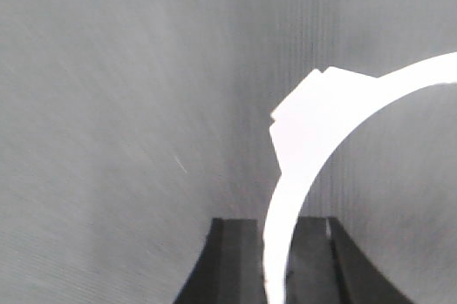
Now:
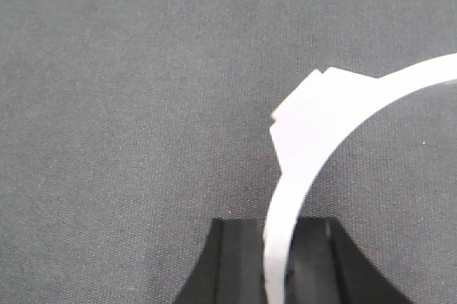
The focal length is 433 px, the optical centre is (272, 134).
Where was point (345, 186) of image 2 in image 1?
hidden
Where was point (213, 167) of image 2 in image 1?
[138, 97]
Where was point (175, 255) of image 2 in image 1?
[83, 239]
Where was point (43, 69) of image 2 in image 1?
out of view
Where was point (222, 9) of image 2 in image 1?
out of view
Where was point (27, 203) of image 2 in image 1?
out of view
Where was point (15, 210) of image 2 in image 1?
out of view
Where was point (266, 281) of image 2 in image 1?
moved
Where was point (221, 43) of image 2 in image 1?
out of view
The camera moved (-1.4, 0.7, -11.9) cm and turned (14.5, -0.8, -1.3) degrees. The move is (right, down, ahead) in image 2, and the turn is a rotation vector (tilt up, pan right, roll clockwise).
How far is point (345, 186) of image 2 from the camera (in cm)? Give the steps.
Same point in image 1: hidden, so can't triangulate
Depth by eye ≈ 30.2 cm
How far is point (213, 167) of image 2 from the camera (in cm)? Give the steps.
Same point in image 1: (138, 97)
Lens distortion: small
Without the rotation = (138, 97) rotated by (-14.5, 0.8, 1.3) degrees = (143, 204)
Disparity in x = 143 - 213 = -70 px
Pixels from centre = 143 - 272 = -129 px
Depth = (focal length · move right - pixels from centre · move ahead) / disparity = (433 · (-1.4) - (-129) · (-11.9)) / (-70) = (-606.2 - 1535.1) / (-70) = -2141.3 / (-70) = 30.6 cm
